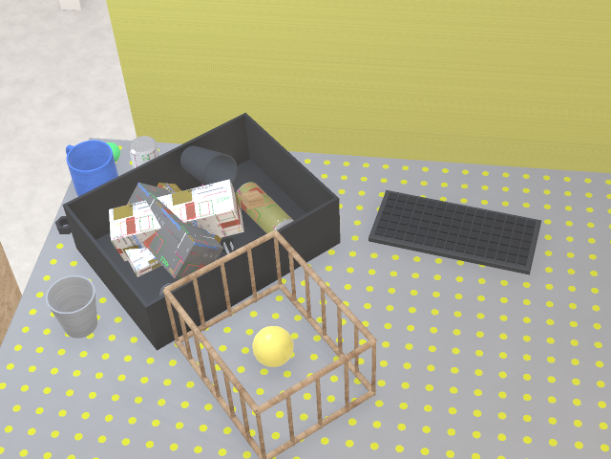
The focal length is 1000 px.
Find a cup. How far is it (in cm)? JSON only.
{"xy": [217, 167], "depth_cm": 189.3}
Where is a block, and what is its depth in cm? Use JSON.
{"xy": [252, 199], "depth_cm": 184.5}
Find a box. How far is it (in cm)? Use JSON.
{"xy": [187, 206], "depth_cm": 175.1}
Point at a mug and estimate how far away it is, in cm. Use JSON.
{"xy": [91, 160], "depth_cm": 200.8}
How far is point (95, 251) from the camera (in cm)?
175.4
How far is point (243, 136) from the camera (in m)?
1.984
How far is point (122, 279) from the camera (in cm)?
168.2
